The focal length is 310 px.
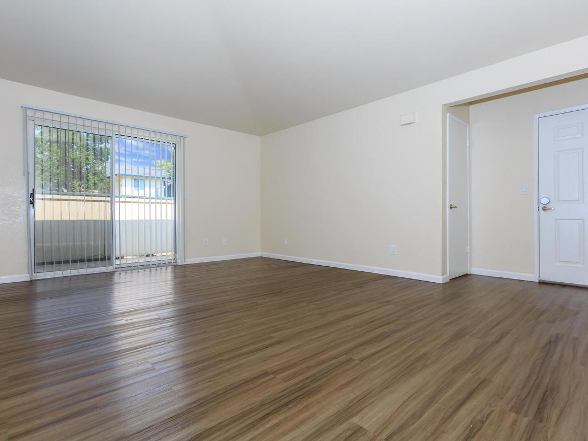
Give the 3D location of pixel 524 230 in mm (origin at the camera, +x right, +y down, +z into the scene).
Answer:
(3069, 128, 4060)

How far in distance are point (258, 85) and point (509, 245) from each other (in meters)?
4.08

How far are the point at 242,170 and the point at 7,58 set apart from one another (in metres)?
3.71

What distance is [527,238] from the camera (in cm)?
403

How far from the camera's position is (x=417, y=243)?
412 centimetres

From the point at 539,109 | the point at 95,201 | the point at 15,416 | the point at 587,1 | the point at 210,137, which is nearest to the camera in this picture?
the point at 15,416

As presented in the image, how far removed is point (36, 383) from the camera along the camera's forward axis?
5.11 feet

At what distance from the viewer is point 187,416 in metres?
1.28

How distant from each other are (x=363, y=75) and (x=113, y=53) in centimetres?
290

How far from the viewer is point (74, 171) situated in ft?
14.7

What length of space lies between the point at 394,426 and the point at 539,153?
4259 mm

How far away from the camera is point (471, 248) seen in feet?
14.8

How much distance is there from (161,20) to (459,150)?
391cm

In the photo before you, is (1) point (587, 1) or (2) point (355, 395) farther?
(1) point (587, 1)

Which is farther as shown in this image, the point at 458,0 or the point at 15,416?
the point at 458,0

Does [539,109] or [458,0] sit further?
[539,109]

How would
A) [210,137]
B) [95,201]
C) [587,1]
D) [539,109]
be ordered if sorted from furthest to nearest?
[210,137], [95,201], [539,109], [587,1]

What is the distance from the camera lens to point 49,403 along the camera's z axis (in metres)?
1.38

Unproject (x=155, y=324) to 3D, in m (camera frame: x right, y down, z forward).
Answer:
(-1.06, 0.80, 2.39)

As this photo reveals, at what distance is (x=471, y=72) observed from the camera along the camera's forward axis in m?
3.60

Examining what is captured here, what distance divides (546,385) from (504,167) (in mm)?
3539

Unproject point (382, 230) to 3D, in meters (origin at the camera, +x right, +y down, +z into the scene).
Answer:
(1.31, 0.15, 4.55)

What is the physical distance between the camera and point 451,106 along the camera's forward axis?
4018 millimetres
